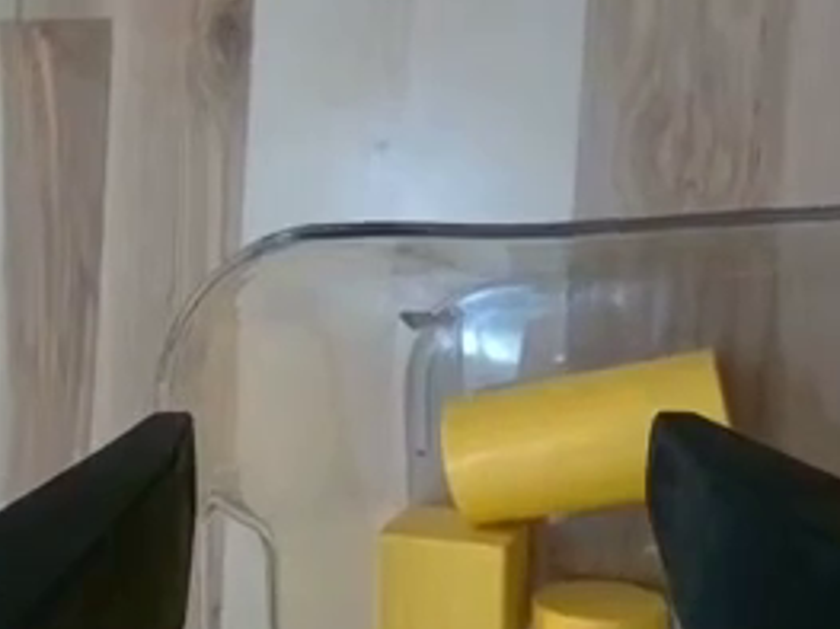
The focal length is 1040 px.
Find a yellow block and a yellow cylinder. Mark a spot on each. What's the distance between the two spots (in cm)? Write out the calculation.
Yellow block: at (544, 442), depth ≈ 22.6 cm
Yellow cylinder: at (602, 621), depth ≈ 22.9 cm
Gap in the image plane ≈ 4.3 cm
Depth gap = 22.9 − 22.6 = 0.3 cm
Total distance = √(gap in the image plane² + depth gap²) = √(4.3² + 0.3²) = 4.3 cm
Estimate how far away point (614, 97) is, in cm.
24.8
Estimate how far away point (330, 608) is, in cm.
27.7
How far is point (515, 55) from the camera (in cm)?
25.6
